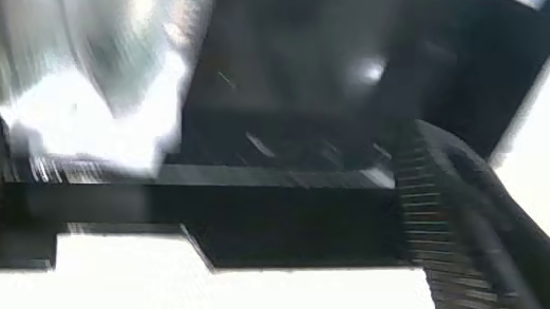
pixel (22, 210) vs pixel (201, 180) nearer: Pixel (22, 210)
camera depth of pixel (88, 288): 25.0 centimetres
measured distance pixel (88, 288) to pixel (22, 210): 7.0 centimetres
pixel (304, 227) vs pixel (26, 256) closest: Pixel (26, 256)
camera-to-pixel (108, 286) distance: 25.3 centimetres
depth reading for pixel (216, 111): 22.2 centimetres
